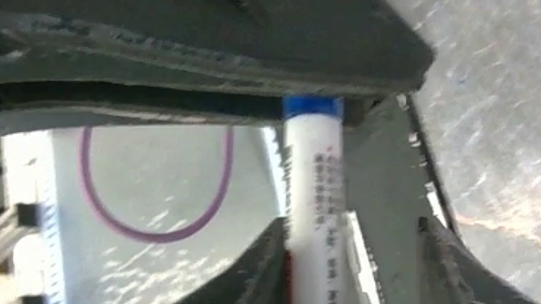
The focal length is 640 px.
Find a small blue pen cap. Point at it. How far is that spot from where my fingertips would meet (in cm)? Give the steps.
Where the fingertips would meet: pixel (358, 229), depth ≈ 15.0 cm
Small blue pen cap: pixel (296, 105), depth ≈ 12.4 cm
Forward = object depth − fingertip depth = 12.4 − 15.0 = -2.6 cm
Right of the fingertips ≈ -1.2 cm
Down from the fingertips ≈ -2.7 cm
Distance = √(forward² + right² + down²) = √((-2.6)² + (-1.2)² + (-2.7)²) = 3.9 cm
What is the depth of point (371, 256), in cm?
40.5
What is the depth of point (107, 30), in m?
0.096
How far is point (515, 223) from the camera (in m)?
0.347
